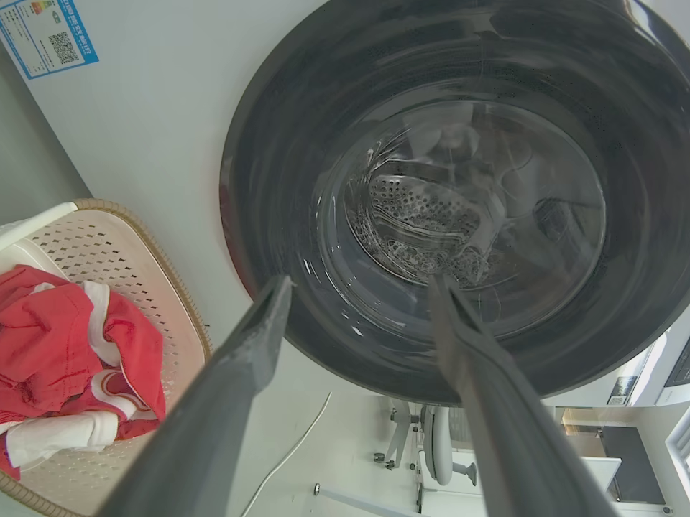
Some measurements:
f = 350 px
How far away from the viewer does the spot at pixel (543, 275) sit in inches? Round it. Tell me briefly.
The depth is 15 inches.

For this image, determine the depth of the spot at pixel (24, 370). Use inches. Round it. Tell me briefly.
The depth is 13 inches.

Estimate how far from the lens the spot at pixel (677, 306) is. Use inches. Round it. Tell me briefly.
12 inches.

